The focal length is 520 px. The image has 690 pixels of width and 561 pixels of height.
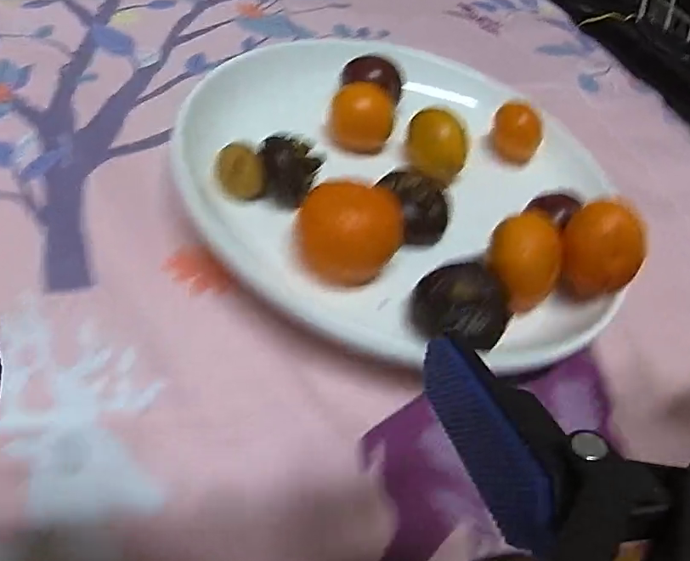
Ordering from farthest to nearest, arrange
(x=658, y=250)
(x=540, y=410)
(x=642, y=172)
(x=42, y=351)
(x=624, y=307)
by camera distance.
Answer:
(x=642, y=172) → (x=658, y=250) → (x=624, y=307) → (x=42, y=351) → (x=540, y=410)

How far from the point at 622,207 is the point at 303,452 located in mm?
175

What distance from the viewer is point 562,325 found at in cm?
23.4

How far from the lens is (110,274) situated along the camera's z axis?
0.692ft

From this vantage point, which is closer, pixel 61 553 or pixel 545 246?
pixel 61 553

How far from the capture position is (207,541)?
0.517 feet

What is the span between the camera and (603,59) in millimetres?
496

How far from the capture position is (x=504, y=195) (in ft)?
1.01

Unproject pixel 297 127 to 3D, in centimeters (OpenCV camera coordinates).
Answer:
(-2.7, -9.0, 30.0)

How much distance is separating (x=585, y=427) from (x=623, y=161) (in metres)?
0.24

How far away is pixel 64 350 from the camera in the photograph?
185mm

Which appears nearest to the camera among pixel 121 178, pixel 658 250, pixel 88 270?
pixel 88 270

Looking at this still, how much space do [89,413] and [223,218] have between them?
107mm

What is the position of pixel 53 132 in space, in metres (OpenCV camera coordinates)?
(-0.167, -0.083, 0.259)

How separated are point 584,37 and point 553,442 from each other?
1.976 ft

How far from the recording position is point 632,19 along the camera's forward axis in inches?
38.18

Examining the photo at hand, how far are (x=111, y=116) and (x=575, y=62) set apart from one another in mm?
445

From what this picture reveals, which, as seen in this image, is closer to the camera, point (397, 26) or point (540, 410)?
point (540, 410)

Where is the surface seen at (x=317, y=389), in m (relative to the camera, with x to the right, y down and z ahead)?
(-0.010, 0.043, 0.203)

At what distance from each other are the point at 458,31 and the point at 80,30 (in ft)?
1.17

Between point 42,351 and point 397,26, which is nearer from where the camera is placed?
point 42,351

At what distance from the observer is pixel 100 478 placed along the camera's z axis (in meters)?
0.16

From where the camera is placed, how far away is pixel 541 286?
0.23 m
